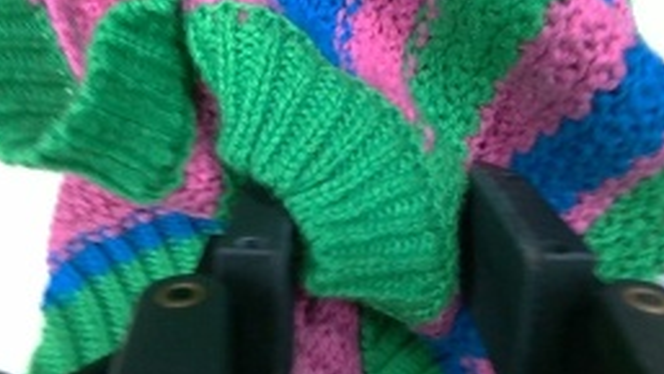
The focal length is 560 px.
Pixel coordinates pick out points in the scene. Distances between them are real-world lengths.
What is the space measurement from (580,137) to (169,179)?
6.4 centimetres

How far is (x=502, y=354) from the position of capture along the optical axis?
0.075m

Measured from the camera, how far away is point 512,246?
2.83 inches

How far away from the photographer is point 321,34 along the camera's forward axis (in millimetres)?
88

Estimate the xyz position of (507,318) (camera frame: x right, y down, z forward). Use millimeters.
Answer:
(22, 17, 73)

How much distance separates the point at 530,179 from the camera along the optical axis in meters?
0.090

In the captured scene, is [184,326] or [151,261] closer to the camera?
[184,326]

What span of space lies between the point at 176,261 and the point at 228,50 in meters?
0.035

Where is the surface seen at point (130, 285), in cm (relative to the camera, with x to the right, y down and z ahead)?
(-3.2, 1.6, 9.0)

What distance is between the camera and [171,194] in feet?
0.300

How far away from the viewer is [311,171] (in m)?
0.081

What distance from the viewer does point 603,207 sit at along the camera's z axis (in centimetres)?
8.8

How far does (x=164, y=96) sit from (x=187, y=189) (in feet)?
0.051

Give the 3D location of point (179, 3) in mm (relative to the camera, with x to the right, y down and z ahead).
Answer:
(-23, -28, 84)

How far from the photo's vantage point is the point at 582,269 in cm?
6.8

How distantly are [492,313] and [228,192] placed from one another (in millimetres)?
44

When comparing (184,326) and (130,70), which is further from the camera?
(130,70)

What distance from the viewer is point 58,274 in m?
0.092

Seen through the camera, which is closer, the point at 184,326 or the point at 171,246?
the point at 184,326

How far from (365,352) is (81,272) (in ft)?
0.156

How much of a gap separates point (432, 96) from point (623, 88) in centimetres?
2.7
